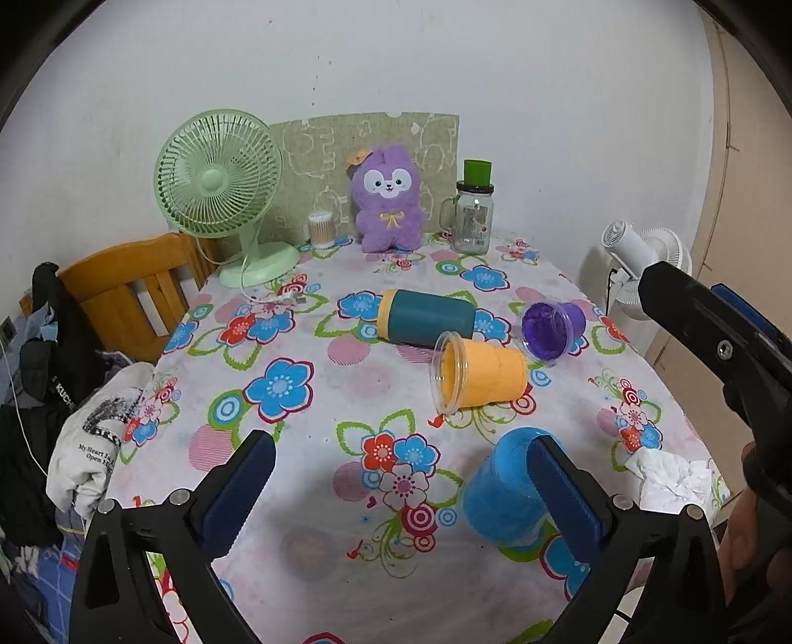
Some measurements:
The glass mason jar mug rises 5.0in from the work surface.
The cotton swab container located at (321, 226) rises 2.9in from the work surface.
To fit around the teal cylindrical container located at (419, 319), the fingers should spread 2.4in.
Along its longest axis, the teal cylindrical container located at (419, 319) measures 4.2in.
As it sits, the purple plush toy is 7.3in tall.
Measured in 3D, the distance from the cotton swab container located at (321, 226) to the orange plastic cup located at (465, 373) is 19.0in.
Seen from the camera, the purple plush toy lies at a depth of 20.5in.
